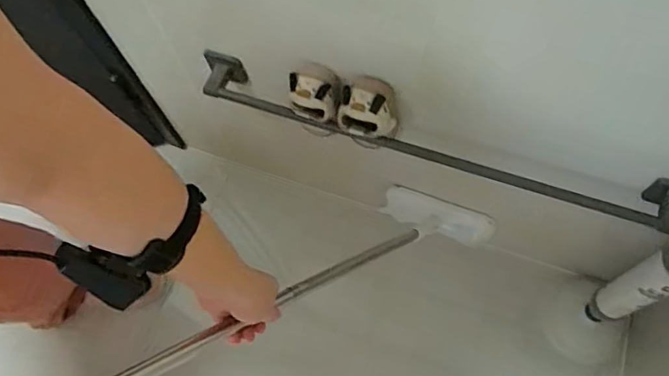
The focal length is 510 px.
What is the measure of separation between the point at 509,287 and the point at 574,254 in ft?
0.821

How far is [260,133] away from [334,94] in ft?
0.950

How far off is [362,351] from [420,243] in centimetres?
27.1

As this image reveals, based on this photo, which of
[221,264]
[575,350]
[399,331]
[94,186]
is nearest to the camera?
[94,186]

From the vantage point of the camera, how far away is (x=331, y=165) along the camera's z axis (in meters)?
0.923

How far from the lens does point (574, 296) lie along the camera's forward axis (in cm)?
103.7

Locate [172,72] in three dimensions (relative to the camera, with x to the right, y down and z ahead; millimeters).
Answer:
(-259, -187, 842)

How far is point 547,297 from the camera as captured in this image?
106.2cm

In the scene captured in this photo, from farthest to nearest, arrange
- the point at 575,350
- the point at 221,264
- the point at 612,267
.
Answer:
the point at 575,350 > the point at 612,267 > the point at 221,264

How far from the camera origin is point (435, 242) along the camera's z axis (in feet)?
3.822

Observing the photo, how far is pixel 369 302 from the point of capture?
1173 mm

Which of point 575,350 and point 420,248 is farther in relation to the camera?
point 420,248

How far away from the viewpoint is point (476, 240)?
96.9 centimetres

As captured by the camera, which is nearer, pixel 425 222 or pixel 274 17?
pixel 274 17

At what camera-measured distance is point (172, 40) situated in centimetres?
74.9

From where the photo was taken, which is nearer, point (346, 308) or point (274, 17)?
point (274, 17)

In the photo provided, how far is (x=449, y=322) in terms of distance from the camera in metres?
1.131

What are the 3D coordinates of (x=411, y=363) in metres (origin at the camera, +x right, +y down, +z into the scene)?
(0.169, 0.379, 1.115)

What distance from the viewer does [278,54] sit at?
0.704 m

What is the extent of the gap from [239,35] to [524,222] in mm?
554

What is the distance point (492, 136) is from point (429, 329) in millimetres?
583

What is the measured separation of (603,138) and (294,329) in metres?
0.773

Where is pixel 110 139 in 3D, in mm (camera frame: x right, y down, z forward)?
(-147, -32, 346)
